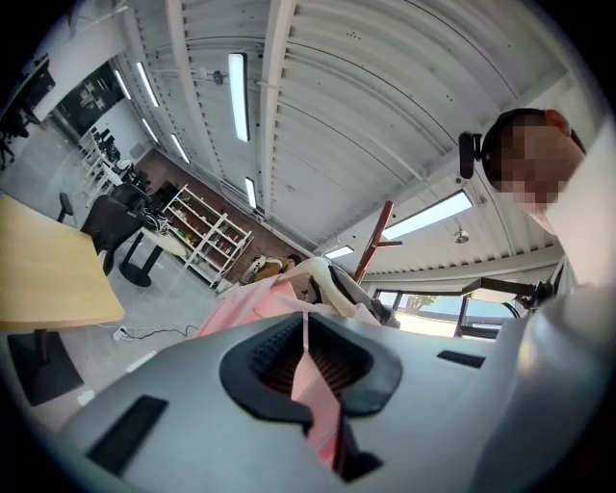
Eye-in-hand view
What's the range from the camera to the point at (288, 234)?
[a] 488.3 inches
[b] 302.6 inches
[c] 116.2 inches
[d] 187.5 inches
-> [d] 187.5 inches
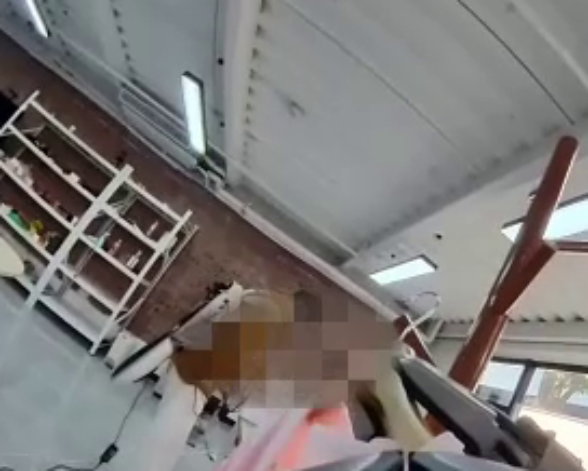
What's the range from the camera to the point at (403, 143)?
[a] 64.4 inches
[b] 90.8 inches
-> [b] 90.8 inches
